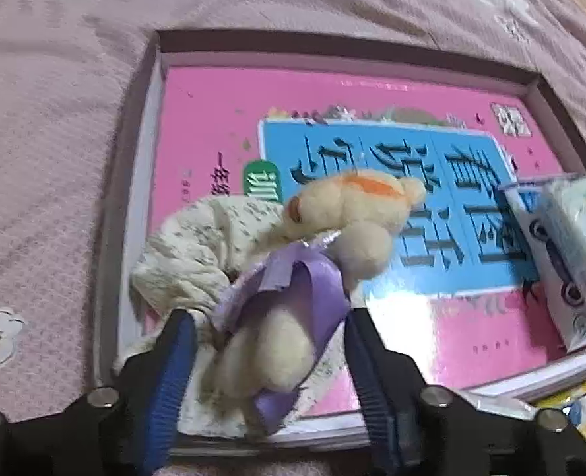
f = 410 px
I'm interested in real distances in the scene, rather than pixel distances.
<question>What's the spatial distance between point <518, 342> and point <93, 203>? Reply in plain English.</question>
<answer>Going straight from point <518, 342> to point <93, 203> covers 0.233 m.</answer>
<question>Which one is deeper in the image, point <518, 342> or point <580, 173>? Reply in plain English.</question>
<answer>Out of point <580, 173> and point <518, 342>, the one further from the camera is point <580, 173>.</answer>
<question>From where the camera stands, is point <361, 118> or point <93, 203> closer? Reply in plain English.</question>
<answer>Of point <361, 118> and point <93, 203>, the shallower in depth is point <93, 203>.</answer>
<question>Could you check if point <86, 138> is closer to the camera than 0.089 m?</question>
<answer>no</answer>
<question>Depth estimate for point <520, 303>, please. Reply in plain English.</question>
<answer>From the lens, point <520, 303> is about 0.201 m away.</answer>
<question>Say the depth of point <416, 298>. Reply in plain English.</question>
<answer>Measured from the camera, point <416, 298> is 0.192 m away.</answer>
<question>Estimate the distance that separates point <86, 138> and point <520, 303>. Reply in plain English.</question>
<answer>The direct distance between point <86, 138> and point <520, 303> works out to 0.259 m.</answer>
